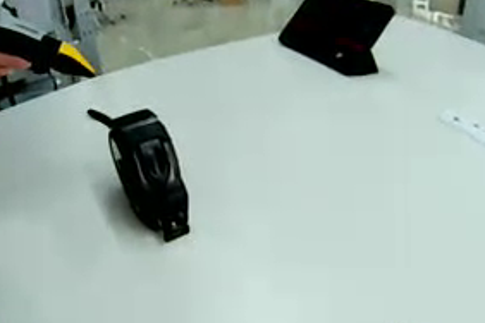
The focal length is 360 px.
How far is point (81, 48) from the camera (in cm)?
107.6
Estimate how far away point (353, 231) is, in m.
0.280
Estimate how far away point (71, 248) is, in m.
0.294
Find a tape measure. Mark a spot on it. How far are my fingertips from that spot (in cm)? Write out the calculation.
Where the fingertips would meet: at (207, 319), depth ~ 12.5 cm
Tape measure: at (152, 169), depth ~ 28.8 cm
Ahead = object depth - fingertip depth = 28.8 - 12.5 = 16.3 cm
Right of the fingertips ~ -3.9 cm
Down from the fingertips ~ -4.9 cm
Total distance = sqrt(ahead**2 + right**2 + down**2) = sqrt(16.3**2 + (-3.9)**2 + (-4.9)**2) = 17.5 cm
